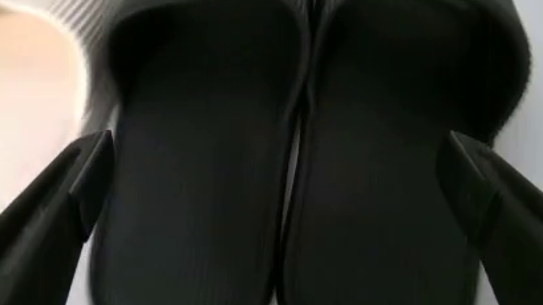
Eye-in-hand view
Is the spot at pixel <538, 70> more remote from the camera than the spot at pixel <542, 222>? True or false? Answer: True
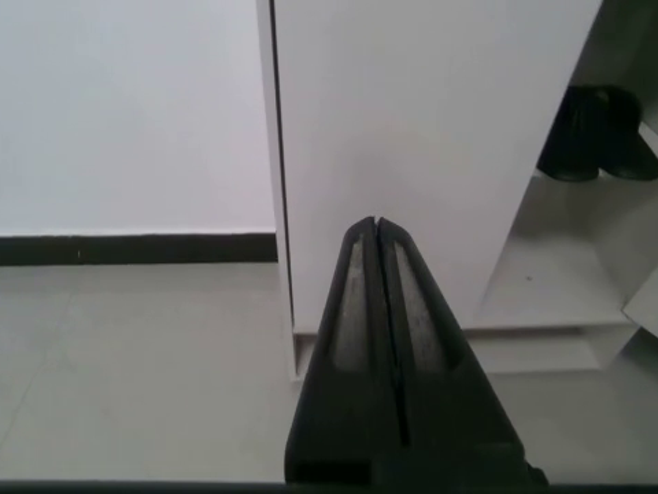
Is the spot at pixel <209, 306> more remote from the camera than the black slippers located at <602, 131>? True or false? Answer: True
